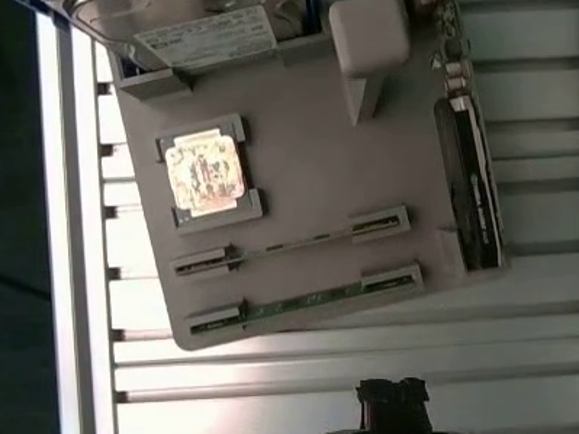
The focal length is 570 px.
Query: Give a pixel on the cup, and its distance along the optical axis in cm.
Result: The camera can't see the cup from here.
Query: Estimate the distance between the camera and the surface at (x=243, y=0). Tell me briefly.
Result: Looks like 26 centimetres.
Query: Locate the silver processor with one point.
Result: (x=205, y=167)
